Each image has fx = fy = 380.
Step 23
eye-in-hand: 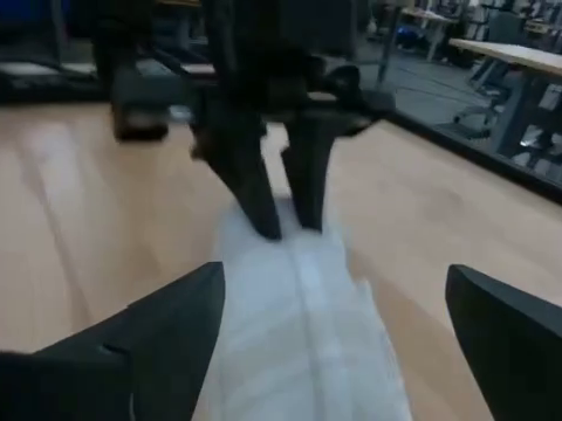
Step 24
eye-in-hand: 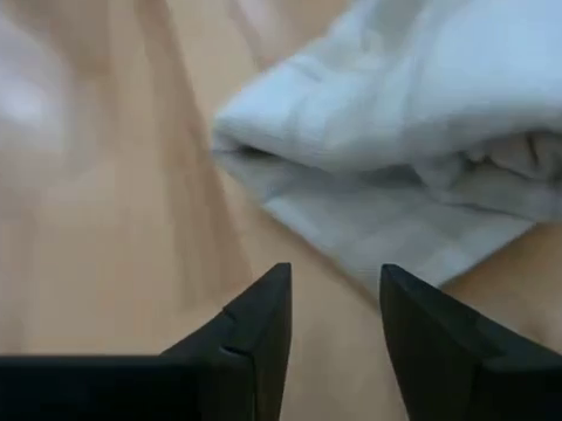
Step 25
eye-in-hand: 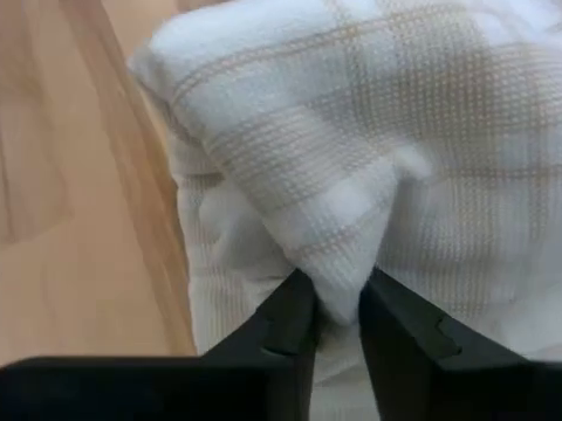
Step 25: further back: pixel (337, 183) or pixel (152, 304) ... pixel (152, 304)
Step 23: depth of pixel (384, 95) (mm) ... 265
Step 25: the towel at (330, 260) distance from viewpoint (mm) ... 91
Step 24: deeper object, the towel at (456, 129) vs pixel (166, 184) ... pixel (166, 184)
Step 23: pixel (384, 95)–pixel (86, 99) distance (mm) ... 406
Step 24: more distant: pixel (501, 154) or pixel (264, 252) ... pixel (264, 252)
